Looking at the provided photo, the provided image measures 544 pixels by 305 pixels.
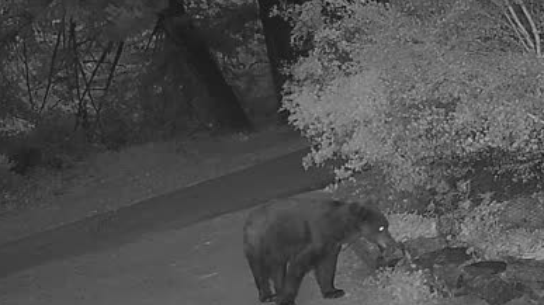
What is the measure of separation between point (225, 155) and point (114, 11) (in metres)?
2.86

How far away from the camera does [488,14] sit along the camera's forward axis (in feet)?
25.1

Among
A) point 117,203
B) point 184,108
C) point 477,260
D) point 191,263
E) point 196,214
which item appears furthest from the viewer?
point 184,108

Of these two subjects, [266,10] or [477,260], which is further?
[266,10]

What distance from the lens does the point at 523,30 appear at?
24.6 ft

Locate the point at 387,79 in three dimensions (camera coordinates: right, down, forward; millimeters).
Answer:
(885, -561, 7846)

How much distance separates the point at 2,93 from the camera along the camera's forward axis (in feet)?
53.1

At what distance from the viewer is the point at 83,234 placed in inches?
462

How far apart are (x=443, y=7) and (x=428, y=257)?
2041mm

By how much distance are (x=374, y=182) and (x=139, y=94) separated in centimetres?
884

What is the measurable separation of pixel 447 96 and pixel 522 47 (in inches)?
26.1

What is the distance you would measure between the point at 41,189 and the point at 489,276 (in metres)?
10.1

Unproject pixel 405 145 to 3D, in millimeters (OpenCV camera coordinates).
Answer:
(1045, -55, 7983)

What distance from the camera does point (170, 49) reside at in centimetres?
1617

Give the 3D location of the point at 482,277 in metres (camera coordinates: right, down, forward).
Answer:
(1.38, 0.82, 6.65)

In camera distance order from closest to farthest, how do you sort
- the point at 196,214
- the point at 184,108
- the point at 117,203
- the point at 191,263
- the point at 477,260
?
the point at 477,260, the point at 191,263, the point at 196,214, the point at 117,203, the point at 184,108

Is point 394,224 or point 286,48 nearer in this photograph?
point 394,224

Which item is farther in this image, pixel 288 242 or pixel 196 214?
pixel 196 214

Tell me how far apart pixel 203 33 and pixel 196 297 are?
877 centimetres

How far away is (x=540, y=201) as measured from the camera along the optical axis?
25.9ft

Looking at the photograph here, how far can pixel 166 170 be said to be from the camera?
14.8m

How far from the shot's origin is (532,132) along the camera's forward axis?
7.65 m

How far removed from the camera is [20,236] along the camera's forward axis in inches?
500
